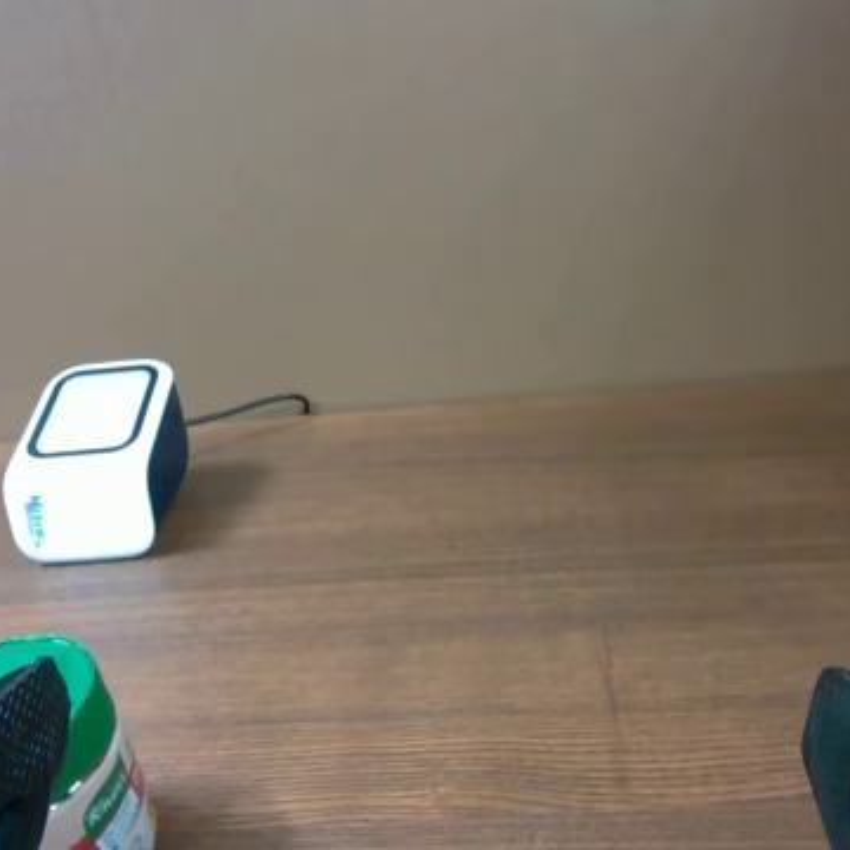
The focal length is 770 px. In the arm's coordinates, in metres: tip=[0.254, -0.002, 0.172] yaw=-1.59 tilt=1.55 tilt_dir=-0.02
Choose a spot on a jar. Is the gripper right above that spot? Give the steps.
Jar: pixel (121, 796)
Spot straight below the gripper: below the picture
Offset right in the picture ≈ -0.121 m
Offset up in the picture ≈ 0.107 m
Picture right, in the arm's axes = (cos(yaw), sin(yaw)) = (cos(-1.59), sin(-1.59)) = (-0.019, -1.000)
Picture up, in the arm's axes = (-sin(yaw), cos(yaw)) = (1.000, -0.019)
Move = offset right * picture right + offset up * picture up = -0.121 * (-0.019, -1.000) + 0.107 * (1.000, -0.019) = (0.109, 0.119) m
New position = tip + move = (0.254, -0.002) + (0.109, 0.119) = (0.363, 0.117) m
Distance to move = sqrt(0.109^2 + 0.119^2) = 0.161 m
Lined up (within 0.02 m)? 0.161 >= 0.02, so no
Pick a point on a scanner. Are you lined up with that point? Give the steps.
Scanner: pixel (93, 461)
Spot straight below the gripper: below the picture
Offset right in the picture ≈ -0.221 m
Offset up in the picture ≈ 0.331 m
Picture right, in the arm's axes = (cos(yaw), sin(yaw)) = (cos(-1.59), sin(-1.59)) = (-0.019, -1.000)
Picture up, in the arm's axes = (-sin(yaw), cos(yaw)) = (1.000, -0.019)
Move = offset right * picture right + offset up * picture up = -0.221 * (-0.019, -1.000) + 0.331 * (1.000, -0.019) = (0.335, 0.215) m
New position = tip + move = (0.254, -0.002) + (0.335, 0.215) = (0.589, 0.213) m
Distance to move = sqrt(0.335^2 + 0.215^2) = 0.398 m
Lined up (within 0.02 m)? 0.398 >= 0.02, so no
